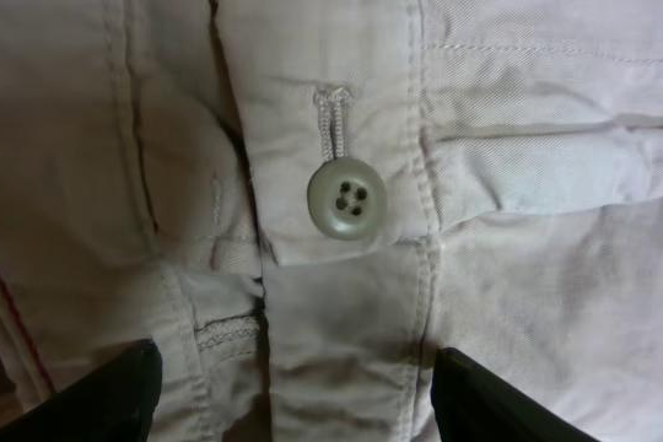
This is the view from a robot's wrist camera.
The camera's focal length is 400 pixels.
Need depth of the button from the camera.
8.5 cm
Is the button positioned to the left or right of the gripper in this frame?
right
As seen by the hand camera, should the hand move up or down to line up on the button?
up
